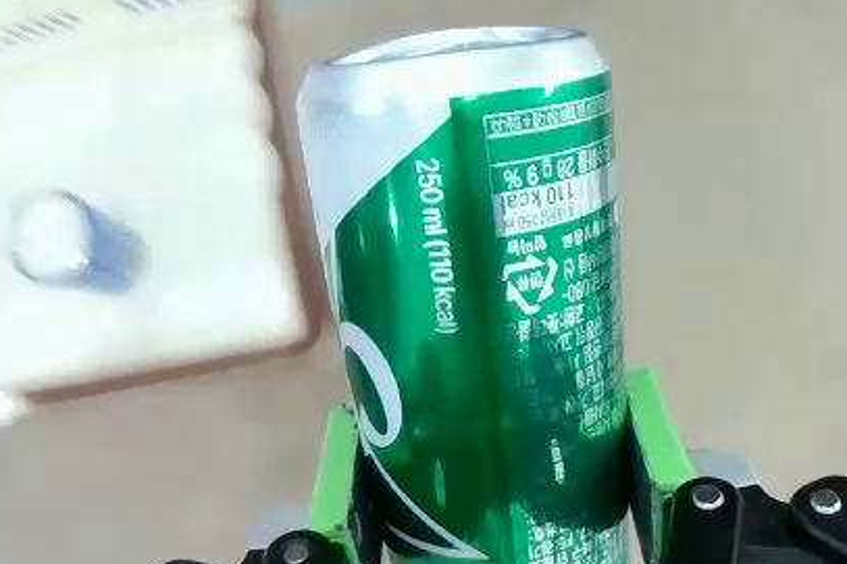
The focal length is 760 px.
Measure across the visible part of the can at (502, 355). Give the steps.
Real size ≈ 4.5 cm
Endpoints: (346, 364), (621, 349)
Apparent size = √((621 - 346)² + (364 - 349)²) = 275 px
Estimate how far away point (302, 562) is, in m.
0.100
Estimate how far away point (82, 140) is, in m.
0.484
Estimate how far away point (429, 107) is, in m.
0.101
